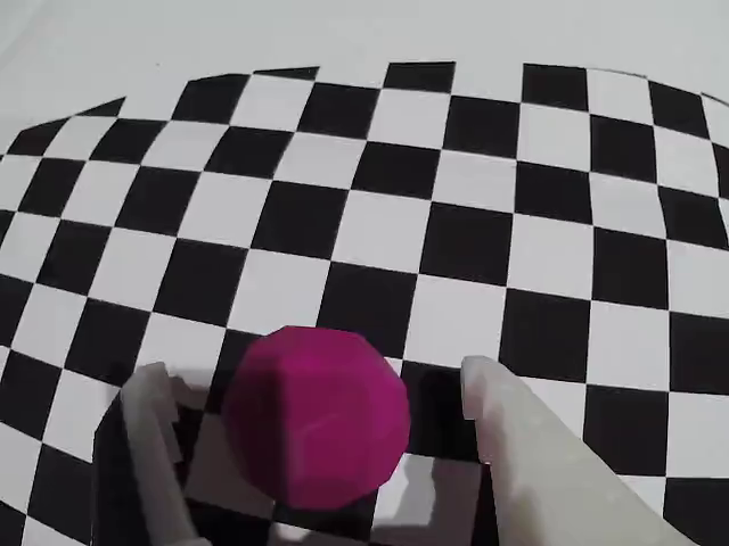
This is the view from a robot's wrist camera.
(1) What's the pink ball's width, in mm?
Solution: 32
(2) how far away is the pink ball from the camera in this shot
(Unit: mm)
Solution: 95
